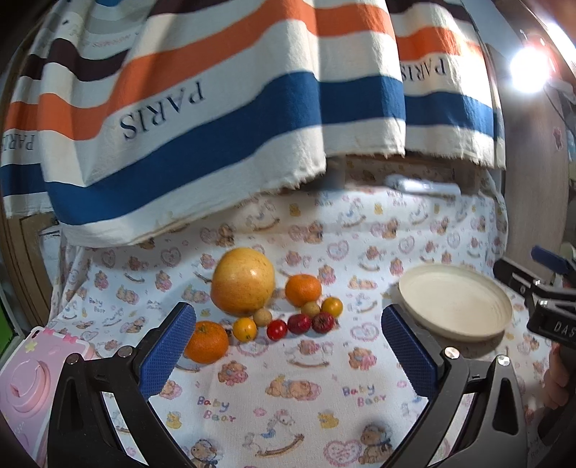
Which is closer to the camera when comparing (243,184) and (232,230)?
(243,184)

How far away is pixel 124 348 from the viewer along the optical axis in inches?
2.37

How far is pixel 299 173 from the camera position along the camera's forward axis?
203mm

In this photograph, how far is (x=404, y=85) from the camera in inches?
11.79

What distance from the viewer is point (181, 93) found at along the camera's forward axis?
0.694 feet

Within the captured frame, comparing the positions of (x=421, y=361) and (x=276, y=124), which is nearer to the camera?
(x=421, y=361)

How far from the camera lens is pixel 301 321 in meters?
0.238

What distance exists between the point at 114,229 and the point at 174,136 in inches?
5.52

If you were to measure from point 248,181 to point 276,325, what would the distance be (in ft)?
0.531

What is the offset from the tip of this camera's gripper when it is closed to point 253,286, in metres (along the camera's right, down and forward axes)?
(-0.037, 0.017, 0.112)

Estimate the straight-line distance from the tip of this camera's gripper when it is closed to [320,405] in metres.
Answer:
0.113

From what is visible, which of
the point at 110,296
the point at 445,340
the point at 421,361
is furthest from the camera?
the point at 110,296

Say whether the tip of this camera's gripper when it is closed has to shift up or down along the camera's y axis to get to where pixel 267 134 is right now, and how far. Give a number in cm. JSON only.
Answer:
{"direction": "up", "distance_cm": 14.0}

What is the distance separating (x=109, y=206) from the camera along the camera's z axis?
220 mm

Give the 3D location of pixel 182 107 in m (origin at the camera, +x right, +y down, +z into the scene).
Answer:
(-0.129, -0.165, 0.217)

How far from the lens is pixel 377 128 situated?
0.240 m

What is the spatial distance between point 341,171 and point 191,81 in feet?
0.840

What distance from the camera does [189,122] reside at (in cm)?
22.1

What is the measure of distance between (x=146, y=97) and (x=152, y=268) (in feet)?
0.852

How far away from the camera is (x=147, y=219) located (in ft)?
0.772

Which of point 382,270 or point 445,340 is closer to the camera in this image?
point 445,340

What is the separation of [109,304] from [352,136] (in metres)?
0.471

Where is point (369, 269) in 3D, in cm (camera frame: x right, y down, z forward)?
(14.0, 5.0, 35.3)

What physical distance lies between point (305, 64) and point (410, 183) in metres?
0.255

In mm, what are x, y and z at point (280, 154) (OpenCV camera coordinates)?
(-6, -82, 199)

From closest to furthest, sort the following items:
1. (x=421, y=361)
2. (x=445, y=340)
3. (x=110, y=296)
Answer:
(x=421, y=361) → (x=445, y=340) → (x=110, y=296)

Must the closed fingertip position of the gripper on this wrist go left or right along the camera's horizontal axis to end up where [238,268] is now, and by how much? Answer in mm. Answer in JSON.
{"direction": "left", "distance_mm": 54}
